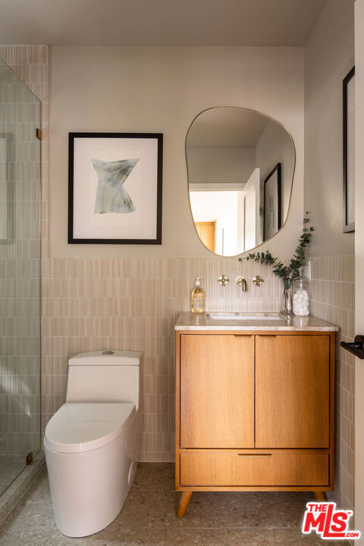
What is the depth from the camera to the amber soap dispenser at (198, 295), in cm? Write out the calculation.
Edges: (197, 277), (197, 313)
Actual size across the view ≈ 20.7 cm
Apparent size = 313 − 277 = 36 px
Focal length ≈ 380 px
Distance = focal length × actual size / apparent size = 380 × 20.7 / 36 = 218.5 cm
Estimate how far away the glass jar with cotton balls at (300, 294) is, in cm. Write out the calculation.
Edges: (300, 272), (302, 317)
Actual size across the view ≈ 23.8 cm
Apparent size = √((302 − 300)² + (317 − 272)²) = 45 px
Distance = focal length × actual size / apparent size = 380 × 23.8 / 45 = 201.0 cm
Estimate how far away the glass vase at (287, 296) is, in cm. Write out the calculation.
Edges: (289, 283), (286, 316)
Actual size across the view ≈ 18.5 cm
Apparent size = √((289 − 286)² + (316 − 283)²) = 33 px
Distance = focal length × actual size / apparent size = 380 × 18.5 / 33 = 213.0 cm
